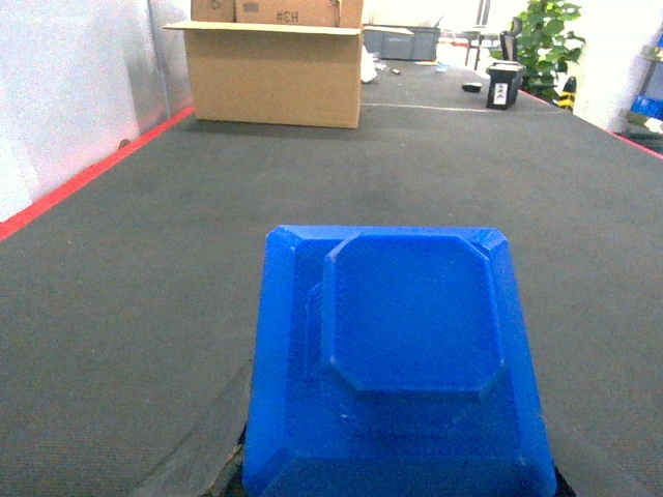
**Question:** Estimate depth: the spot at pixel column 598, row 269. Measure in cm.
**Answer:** Maybe 57.7 cm.

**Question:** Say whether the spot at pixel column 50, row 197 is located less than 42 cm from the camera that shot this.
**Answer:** No

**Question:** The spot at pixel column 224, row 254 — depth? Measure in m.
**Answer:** Roughly 0.577 m.

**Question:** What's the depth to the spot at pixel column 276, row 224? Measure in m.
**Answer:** Roughly 0.664 m.

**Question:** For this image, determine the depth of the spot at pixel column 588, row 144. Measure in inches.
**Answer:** It's 45.7 in away.

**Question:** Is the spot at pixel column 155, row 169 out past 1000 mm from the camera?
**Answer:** No

